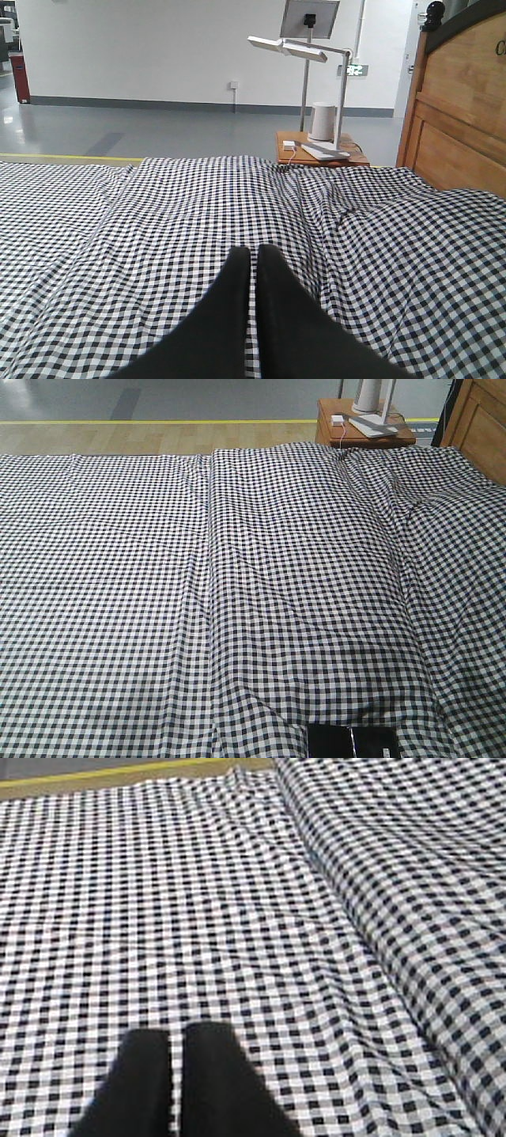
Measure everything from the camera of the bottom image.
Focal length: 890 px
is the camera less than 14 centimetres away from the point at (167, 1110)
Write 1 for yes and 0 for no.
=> 1
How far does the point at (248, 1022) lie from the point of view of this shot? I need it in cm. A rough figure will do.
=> 88 centimetres.
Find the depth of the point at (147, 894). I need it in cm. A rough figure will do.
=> 113 centimetres.
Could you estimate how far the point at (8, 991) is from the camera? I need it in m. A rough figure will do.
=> 0.96 metres.
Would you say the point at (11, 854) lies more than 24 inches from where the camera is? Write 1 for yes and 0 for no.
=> 1
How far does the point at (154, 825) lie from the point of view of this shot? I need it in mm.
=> 1310 millimetres.
